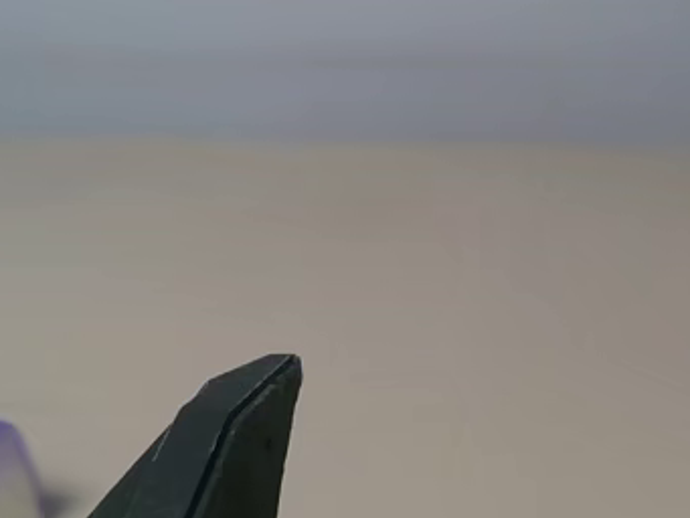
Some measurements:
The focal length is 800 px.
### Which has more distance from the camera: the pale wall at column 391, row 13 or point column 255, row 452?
I think the pale wall at column 391, row 13.

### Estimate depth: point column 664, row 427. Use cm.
Looks like 45.8cm.

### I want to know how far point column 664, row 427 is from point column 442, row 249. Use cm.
That's roughly 30.4cm.

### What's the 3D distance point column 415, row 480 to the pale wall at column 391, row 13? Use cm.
About 102.3cm apart.

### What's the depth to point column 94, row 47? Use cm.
Around 139.9cm.

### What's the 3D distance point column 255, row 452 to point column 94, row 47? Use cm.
Straight line: 140.5cm.

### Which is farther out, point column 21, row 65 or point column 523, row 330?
Point column 21, row 65, I'd say.

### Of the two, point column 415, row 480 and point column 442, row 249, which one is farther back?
Point column 442, row 249, it's more distant.

